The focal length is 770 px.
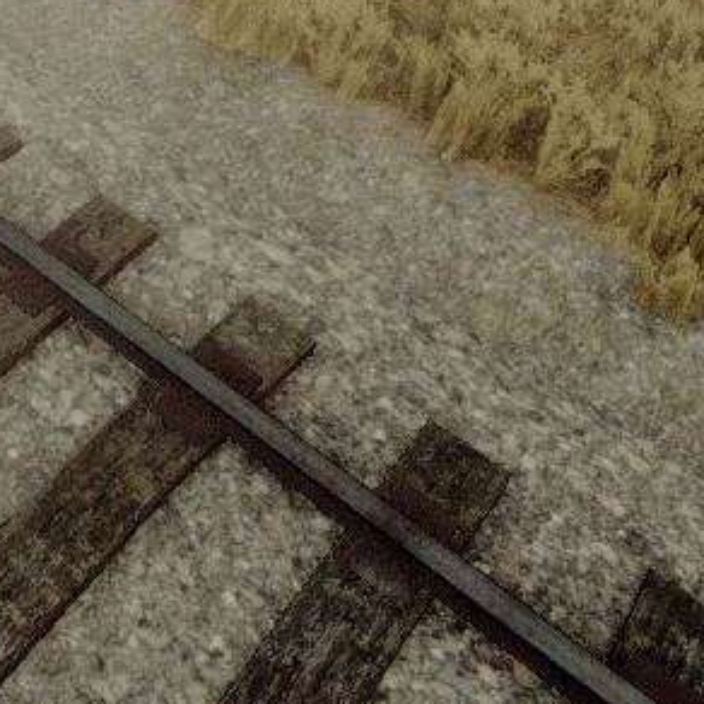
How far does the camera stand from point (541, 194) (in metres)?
4.56

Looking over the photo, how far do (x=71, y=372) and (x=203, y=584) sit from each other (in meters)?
1.18

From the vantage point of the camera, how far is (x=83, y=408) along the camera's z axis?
3.75 metres

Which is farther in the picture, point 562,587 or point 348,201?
point 348,201

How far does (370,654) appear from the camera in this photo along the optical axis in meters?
3.12

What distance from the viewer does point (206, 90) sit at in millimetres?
4856

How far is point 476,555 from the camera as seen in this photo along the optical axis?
3281mm

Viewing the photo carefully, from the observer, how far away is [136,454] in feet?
11.7

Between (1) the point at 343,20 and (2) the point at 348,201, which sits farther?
(1) the point at 343,20

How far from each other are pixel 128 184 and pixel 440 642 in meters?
2.80

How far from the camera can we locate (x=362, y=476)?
348 cm

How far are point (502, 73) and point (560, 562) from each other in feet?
9.90

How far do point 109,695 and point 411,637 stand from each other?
1.09m

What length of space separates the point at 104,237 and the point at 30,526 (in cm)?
140

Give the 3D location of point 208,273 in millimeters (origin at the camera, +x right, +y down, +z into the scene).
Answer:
(-694, -423, 4023)

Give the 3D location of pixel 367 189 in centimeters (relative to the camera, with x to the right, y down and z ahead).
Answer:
(10, -95, 438)

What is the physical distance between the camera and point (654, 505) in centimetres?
331

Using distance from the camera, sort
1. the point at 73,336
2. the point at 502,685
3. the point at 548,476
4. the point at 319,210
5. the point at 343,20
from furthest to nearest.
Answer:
the point at 343,20 → the point at 319,210 → the point at 73,336 → the point at 548,476 → the point at 502,685

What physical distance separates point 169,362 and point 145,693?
1206 mm

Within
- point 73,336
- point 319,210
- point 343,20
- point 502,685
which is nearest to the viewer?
point 502,685

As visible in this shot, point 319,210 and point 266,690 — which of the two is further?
point 319,210

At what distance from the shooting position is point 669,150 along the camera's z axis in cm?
450

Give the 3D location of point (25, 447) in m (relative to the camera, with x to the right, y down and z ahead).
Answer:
(-1.35, 0.35, 3.69)
